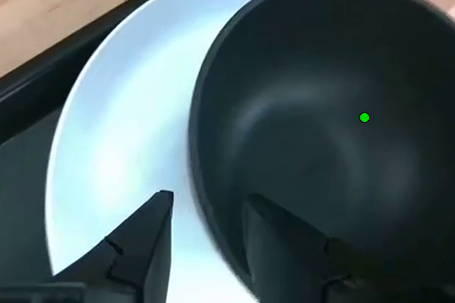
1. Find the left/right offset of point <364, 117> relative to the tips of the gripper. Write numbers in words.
right nine centimetres
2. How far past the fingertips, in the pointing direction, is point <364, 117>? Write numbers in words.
nine centimetres
